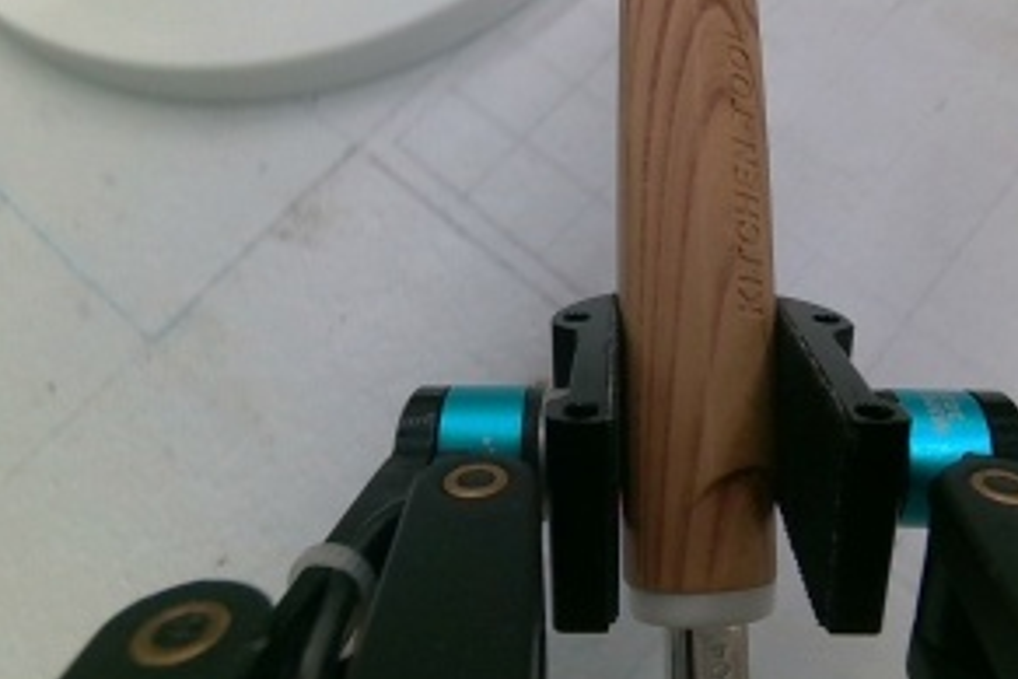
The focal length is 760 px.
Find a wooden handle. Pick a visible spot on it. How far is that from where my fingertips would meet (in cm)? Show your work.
Where the fingertips would meet: pixel (687, 376), depth: about 11.4 cm
Wooden handle: pixel (697, 295), depth: about 8.9 cm
Ahead = object depth - fingertip depth = 8.9 - 11.4 = -2.5 cm
Right of the fingertips: about -0.1 cm
Down from the fingertips: about -1.1 cm
Total distance = sqrt(ahead^2 + right^2 + down^2) = sqrt((-2.5)^2 + (-0.1)^2 + (-1.1)^2) = 2.7 cm
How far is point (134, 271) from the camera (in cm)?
17.3
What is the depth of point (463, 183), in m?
0.18
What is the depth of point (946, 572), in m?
0.07
